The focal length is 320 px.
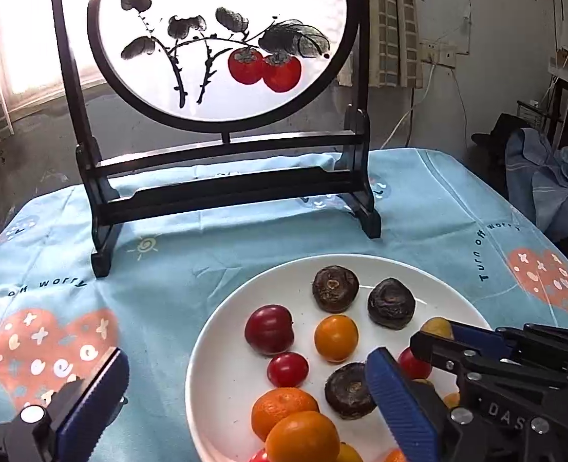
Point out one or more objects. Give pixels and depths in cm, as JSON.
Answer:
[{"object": "small red tomato", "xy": [287, 369], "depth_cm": 20.8}, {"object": "white plate", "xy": [225, 429], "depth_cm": 18.1}, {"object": "red plum", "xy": [269, 329], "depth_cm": 22.8}, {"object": "round painted screen", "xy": [221, 28], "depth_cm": 28.7}]

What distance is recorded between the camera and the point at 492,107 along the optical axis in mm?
1060

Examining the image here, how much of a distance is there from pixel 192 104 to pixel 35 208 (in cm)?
39.1

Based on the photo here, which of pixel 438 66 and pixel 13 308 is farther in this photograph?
pixel 438 66

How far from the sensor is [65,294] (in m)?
0.29

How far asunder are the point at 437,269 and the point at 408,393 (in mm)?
282

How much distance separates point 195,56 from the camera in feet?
1.00

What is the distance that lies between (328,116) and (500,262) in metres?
0.81

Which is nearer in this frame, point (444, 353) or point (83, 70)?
point (444, 353)

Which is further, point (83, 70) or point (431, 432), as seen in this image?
point (83, 70)

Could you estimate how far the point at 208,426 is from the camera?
172mm

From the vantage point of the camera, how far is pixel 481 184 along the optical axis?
1.650 ft

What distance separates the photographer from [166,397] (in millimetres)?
207

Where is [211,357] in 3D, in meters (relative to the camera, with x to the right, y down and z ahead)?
(-0.053, 0.094, 0.219)

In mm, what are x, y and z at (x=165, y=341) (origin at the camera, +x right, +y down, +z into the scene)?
(-104, 96, 251)

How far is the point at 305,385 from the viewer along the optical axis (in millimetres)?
221

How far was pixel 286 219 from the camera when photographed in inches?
16.28

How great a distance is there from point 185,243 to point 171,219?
0.07m
